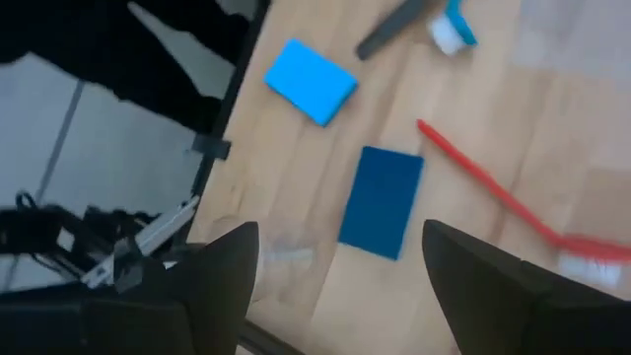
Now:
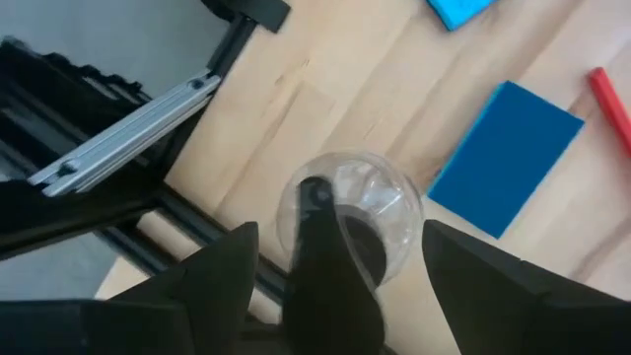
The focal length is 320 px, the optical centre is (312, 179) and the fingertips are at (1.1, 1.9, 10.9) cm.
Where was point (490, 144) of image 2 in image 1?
[366, 192]
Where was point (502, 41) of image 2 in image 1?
[359, 121]
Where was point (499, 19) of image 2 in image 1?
[353, 107]
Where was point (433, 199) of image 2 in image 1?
[343, 242]
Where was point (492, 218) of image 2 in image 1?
[387, 247]
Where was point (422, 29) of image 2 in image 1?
[310, 130]
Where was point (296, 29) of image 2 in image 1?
[237, 154]
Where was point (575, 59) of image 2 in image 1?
[409, 117]
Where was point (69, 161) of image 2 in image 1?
[102, 265]
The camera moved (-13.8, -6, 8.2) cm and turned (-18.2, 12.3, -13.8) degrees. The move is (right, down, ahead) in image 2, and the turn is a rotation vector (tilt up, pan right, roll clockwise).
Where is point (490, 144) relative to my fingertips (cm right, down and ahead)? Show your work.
In image 1: (366, 192)
Lens distortion: small
Corrected for the turn = (366, 192) rotated by (18.2, -12.3, 13.8) degrees = (305, 94)
Shift in x = 305 - 490 = -185 px
Pixels from centre = 305 - 312 = -7 px
Depth = (focal length * move right - pixels from centre * move ahead) / shift = (320 * (-13.8) - (-7) * 8.2) / (-185) = (-4416 - (-57.4)) / (-185) = -4358.6 / (-185) = 23.6 cm
Right of the camera ≈ 13.3 cm
Down from the camera ≈ -2.6 cm
From the fingertips = (right, down, depth) - fingertips = (13.3, -2.6, 23.6) - (1.1, 1.9, 10.9) = (12.2, -4.5, 12.7) cm
Would the fingertips close on that exact spot? no
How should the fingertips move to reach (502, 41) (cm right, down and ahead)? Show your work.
In image 1: (359, 121)
Lens distortion: small
Corrected for the turn = (359, 121) rotated by (18.2, -12.3, 13.8) degrees = (318, 14)
Shift in x = 318 - 502 = -184 px
Pixels from centre = 318 - 312 = 6 px
Depth = (focal length * move right - pixels from centre * move ahead) / shift = (320 * (-13.8) - 6 * 8.2) / (-184) = (-4416 - 49.2) / (-184) = -4465.2 / (-184) = 24.3 cm
Right of the camera ≈ 14.6 cm
Down from the camera ≈ -10.6 cm
From the fingertips = (right, down, depth) - fingertips = (14.6, -10.6, 24.3) - (1.1, 1.9, 10.9) = (13.5, -12.5, 13.4) cm
Would the fingertips close on that exact spot? no
